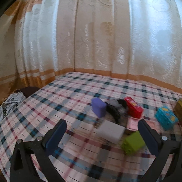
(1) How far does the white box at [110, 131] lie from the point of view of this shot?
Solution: Somewhere near 15.4 centimetres.
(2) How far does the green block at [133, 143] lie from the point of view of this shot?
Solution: Somewhere near 12.1 centimetres.
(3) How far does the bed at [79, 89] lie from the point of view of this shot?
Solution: Somewhere near 32.6 centimetres.
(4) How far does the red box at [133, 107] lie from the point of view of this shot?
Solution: Somewhere near 19.8 centimetres.
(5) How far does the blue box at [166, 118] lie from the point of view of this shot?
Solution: Somewhere near 16.7 centimetres.
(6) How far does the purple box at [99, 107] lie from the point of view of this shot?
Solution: Somewhere near 19.1 centimetres.
